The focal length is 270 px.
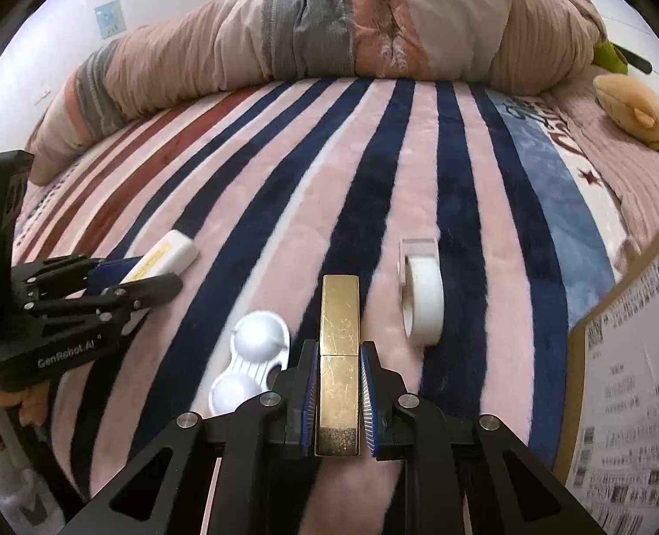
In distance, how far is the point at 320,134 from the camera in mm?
260

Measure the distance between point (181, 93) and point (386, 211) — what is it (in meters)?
0.535

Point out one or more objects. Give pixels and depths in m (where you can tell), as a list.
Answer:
- cardboard box [629, 376]
- gold bar [339, 359]: 0.112 m

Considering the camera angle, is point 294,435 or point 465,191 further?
point 465,191

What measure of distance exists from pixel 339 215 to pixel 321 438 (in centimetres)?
13.6

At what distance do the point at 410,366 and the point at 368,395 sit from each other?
43mm

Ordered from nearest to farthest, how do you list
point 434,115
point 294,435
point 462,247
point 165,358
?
1. point 294,435
2. point 165,358
3. point 462,247
4. point 434,115

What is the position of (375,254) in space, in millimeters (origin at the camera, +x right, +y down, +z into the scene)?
(27, -8, 158)

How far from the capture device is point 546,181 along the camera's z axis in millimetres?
187

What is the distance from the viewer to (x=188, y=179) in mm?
243

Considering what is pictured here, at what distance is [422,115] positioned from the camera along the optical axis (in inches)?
10.93

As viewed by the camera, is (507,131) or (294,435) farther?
(507,131)

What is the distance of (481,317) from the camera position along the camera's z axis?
12.6 cm

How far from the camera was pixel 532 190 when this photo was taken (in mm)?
181

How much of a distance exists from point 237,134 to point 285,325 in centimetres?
26.9

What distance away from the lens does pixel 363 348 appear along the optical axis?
0.365 feet

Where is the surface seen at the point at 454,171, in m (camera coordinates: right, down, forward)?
(0.104, -0.082, 0.201)

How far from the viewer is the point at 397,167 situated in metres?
0.209
